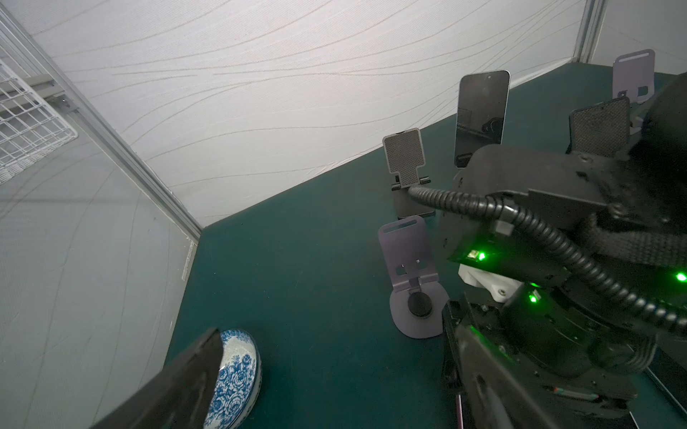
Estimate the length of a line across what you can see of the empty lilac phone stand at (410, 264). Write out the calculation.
Physical size ≈ 15.3 cm
Endpoints: (400, 219), (427, 338)
Size in pixels = √((427 − 400)² + (338 − 219)²) = 122 px
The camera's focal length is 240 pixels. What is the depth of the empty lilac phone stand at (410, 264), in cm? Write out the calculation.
Depth = focal length × physical size ÷ size in pixels = 240 × 15.3 ÷ 122 = 30.1 cm
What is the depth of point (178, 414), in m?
0.07
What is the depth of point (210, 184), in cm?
64.5
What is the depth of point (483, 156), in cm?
13.0
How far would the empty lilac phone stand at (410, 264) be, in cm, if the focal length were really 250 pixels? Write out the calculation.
Depth = focal length × physical size ÷ size in pixels = 250 × 15.3 ÷ 122 = 31.4 cm
